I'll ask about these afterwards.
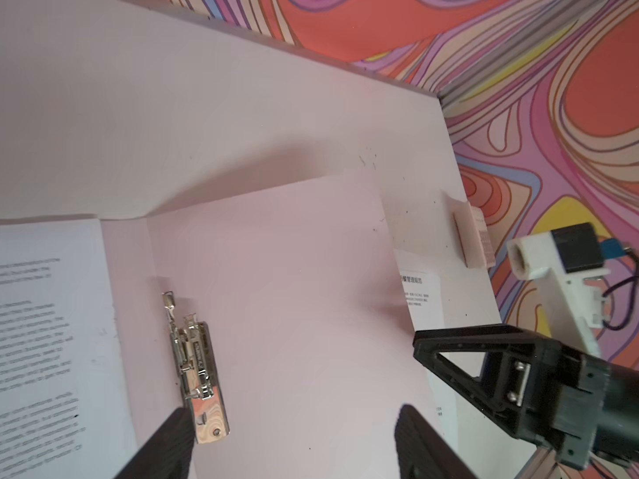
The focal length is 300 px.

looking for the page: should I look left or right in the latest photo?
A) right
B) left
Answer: B) left
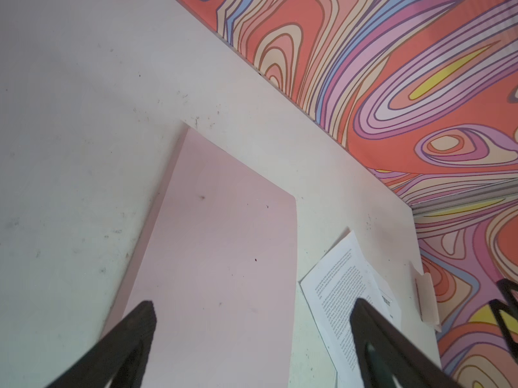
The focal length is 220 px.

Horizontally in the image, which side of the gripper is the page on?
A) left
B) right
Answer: B) right
